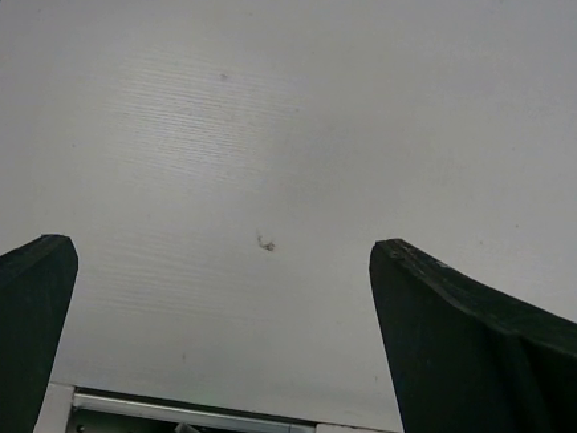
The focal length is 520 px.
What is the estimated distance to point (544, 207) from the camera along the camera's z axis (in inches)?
19.75

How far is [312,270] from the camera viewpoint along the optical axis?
46.0 centimetres

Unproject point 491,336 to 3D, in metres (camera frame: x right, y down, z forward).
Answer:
(0.031, 0.018, 0.084)

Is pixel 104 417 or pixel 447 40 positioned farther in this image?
pixel 447 40

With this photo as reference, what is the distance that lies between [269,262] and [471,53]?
0.284 m

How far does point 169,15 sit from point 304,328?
313 mm

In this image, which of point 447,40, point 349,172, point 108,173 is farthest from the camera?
point 447,40

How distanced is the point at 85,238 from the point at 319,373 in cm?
23.0

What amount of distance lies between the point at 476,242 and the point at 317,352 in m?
0.176

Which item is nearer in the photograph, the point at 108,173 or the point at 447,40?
the point at 108,173

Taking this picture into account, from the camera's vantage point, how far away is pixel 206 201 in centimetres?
45.4

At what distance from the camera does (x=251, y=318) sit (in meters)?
0.446

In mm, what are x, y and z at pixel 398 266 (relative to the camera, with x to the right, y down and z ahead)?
(26, 12, 129)

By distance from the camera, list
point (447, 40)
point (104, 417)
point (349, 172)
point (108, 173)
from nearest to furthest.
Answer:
point (104, 417)
point (108, 173)
point (349, 172)
point (447, 40)

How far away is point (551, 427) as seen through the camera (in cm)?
6.9

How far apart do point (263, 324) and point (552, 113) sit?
0.343 metres

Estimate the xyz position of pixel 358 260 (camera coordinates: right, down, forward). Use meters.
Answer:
(0.061, 0.039, 0.467)

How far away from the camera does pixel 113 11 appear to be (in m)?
0.466

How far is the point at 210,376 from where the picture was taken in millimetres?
435

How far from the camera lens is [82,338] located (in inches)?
16.63

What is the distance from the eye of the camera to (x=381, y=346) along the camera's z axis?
1.509ft

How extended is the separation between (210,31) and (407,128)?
207 millimetres

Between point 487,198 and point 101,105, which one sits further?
point 487,198
